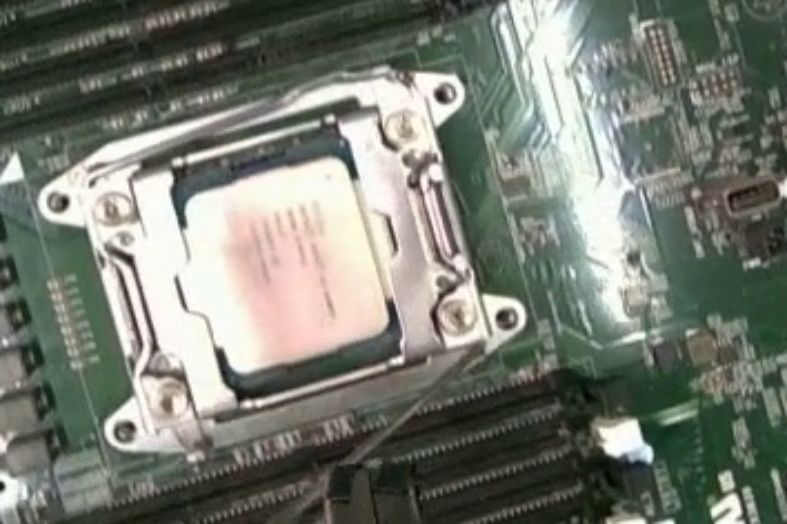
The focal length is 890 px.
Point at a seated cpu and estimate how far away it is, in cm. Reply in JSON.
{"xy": [283, 256], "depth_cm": 20.3}
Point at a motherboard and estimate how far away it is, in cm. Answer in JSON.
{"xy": [432, 149], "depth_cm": 20.8}
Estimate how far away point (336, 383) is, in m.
0.205
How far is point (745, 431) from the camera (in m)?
0.218
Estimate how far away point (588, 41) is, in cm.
21.6
